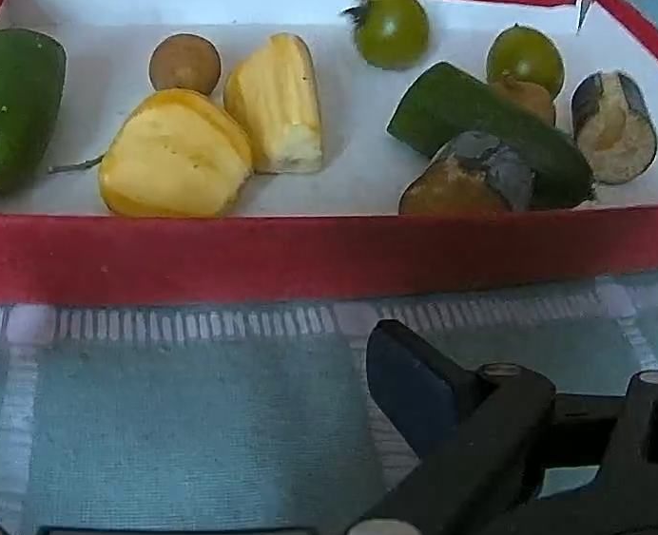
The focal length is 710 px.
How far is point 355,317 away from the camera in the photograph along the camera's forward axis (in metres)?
0.202

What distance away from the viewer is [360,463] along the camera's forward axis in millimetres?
168

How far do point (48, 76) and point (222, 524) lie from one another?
0.155 meters

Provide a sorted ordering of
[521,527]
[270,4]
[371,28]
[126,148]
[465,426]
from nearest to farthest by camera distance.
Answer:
[521,527], [465,426], [126,148], [371,28], [270,4]

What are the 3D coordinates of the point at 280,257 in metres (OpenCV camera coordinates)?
(-0.012, -0.002, 0.182)

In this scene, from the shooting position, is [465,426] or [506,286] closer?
[465,426]

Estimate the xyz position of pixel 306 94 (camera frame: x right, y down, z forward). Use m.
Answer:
(-0.007, -0.056, 0.226)

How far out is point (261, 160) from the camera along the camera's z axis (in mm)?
232

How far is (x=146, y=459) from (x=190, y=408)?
1.8 cm

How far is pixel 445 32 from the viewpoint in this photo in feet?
1.143

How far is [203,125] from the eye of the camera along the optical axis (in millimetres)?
205

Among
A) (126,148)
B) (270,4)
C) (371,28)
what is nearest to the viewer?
(126,148)

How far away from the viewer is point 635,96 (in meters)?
0.265

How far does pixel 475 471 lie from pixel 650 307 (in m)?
0.174

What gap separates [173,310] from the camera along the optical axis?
192mm

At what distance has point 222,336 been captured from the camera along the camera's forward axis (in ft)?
0.618

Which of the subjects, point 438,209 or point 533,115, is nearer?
point 438,209

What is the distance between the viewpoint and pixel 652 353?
211mm

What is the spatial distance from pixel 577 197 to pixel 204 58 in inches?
5.59

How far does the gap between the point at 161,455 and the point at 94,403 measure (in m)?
0.022

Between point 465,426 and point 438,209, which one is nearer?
point 465,426

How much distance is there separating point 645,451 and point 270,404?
0.356ft

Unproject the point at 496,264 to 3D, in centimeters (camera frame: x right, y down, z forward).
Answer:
(4.9, 0.0, 20.5)
